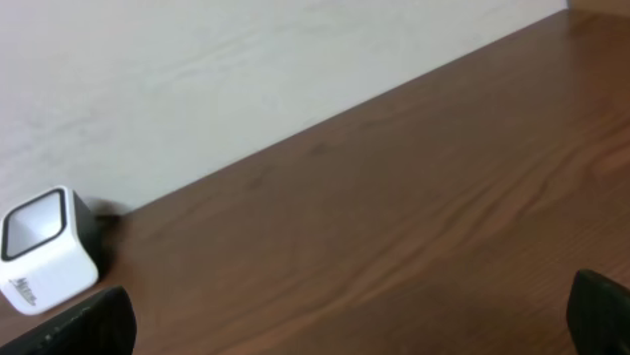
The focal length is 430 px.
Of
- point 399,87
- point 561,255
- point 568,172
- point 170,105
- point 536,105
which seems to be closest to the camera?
point 561,255

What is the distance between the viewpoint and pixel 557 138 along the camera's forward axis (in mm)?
391

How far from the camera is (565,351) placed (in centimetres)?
23.7

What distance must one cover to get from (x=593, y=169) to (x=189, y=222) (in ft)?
1.39

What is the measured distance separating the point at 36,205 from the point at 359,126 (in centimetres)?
41.4

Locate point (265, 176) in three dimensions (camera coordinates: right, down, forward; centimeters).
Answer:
(-6.1, -0.2, 54.7)

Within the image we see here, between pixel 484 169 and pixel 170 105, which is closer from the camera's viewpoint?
pixel 484 169

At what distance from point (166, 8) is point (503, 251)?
1.486 feet

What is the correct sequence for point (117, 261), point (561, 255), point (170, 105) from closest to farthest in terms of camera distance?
1. point (561, 255)
2. point (117, 261)
3. point (170, 105)

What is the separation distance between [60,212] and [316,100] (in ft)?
1.13

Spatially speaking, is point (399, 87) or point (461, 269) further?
point (399, 87)

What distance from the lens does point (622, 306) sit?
0.08m

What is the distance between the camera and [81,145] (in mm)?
566

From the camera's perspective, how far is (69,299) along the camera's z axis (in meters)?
0.49

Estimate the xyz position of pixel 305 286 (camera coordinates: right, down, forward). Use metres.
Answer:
(-0.007, 0.090, 0.362)

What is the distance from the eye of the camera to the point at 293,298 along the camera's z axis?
356mm

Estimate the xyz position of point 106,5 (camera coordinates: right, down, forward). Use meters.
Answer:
(-0.239, -0.198, 0.501)

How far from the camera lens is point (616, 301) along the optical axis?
0.254 feet

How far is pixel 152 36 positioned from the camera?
524 mm

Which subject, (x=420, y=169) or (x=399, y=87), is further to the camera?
(x=399, y=87)

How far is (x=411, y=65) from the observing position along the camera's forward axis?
60.7cm

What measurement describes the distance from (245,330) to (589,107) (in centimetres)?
38.7

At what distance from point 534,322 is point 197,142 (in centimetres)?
46.6
